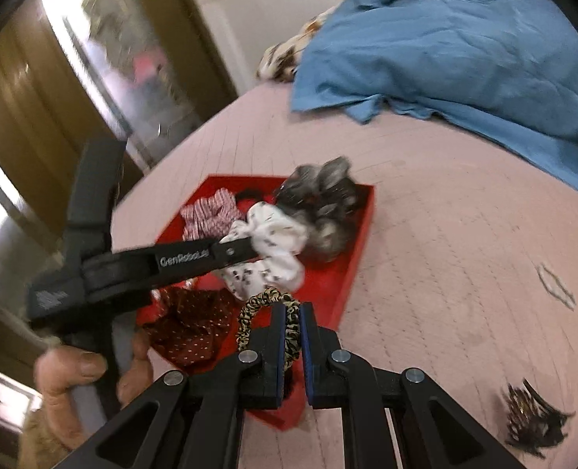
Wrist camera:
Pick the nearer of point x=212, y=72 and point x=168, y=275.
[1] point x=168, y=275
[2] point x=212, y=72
[1]
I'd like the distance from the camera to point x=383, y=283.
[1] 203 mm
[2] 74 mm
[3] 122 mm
[1]
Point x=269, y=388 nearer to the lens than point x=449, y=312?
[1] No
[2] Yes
[2]
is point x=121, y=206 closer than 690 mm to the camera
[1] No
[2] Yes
[2]
